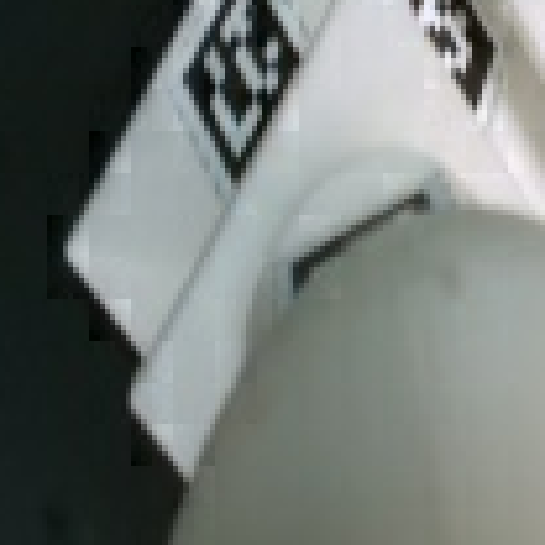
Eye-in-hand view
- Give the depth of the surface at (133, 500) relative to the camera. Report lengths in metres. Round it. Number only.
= 0.20
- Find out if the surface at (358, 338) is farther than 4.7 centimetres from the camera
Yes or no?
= Yes
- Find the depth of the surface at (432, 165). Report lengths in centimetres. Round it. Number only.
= 13
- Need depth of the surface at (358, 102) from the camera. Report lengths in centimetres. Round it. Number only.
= 13
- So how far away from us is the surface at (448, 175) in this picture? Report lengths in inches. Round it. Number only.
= 5
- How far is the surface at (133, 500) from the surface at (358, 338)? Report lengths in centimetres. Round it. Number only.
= 14
